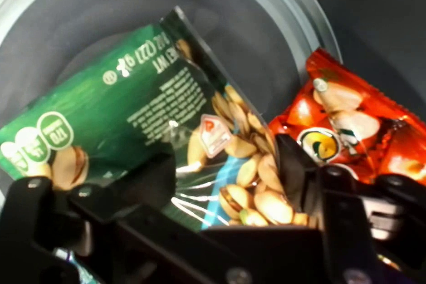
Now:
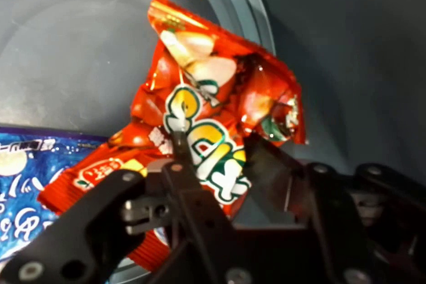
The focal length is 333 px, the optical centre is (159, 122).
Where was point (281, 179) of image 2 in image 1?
on the gripper
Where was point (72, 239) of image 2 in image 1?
on the gripper
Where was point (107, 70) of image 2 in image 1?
hidden
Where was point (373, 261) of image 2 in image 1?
on the gripper
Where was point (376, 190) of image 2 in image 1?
on the gripper
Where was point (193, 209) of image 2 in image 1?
on the gripper
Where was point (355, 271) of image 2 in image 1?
on the gripper
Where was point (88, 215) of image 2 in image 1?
on the gripper
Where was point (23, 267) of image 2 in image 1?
on the gripper
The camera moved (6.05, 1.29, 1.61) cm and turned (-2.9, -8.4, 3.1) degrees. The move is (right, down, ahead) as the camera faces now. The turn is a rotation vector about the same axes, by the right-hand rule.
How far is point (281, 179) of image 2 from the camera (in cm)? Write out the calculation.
Same point in image 1: it moves with the camera, so can't triangulate
Depth by eye: about 12.1 cm
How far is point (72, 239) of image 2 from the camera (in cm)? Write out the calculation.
Same point in image 1: it moves with the camera, so can't triangulate
Depth by eye: about 8.9 cm
